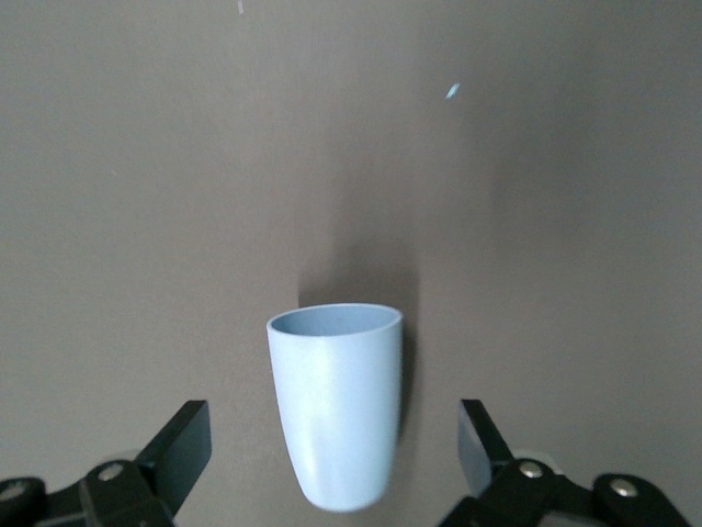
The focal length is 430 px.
Seen from the camera, the cup seen at (335,422) lies at a depth of 8.7 in.
A straight line from the cup seen at (335,422) to the spot at pixel (280,19) would be 10.4 in long.
The camera sees the spot at pixel (280,19) at a depth of 11.4 in.
The distance separating the spot at pixel (661,484) and the spot at pixel (211,463) is roughly 12.0 in.
The depth of the spot at pixel (244,248) is 11.5 in.
In camera coordinates, the spot at pixel (661,484) has a depth of 11.0 in.
Straight-line distance, the spot at pixel (143,443) to the spot at pixel (223,79): 10.2 in.
The distance between the camera and the spot at pixel (143,443) comes out to 11.6 in.
